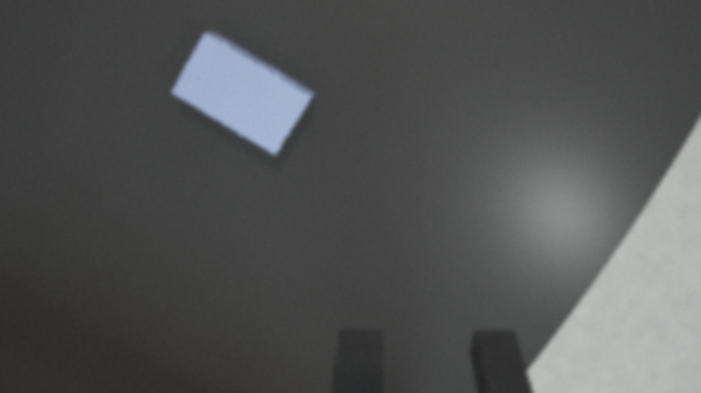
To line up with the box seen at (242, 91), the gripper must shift left.
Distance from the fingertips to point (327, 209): 29.9 cm.
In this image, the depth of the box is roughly 32.8 cm.
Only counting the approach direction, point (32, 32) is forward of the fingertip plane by 27.7 cm.
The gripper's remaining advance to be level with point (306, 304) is 26.5 cm.
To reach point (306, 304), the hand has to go left.
